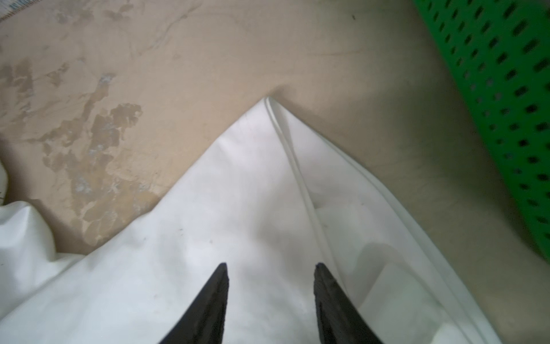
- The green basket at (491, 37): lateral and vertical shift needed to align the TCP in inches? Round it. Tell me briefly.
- Needs 4 inches right and 4 inches up to point at the green basket at (491, 37).
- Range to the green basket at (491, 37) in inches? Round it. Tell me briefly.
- The green basket at (491, 37) sits about 3 inches away.
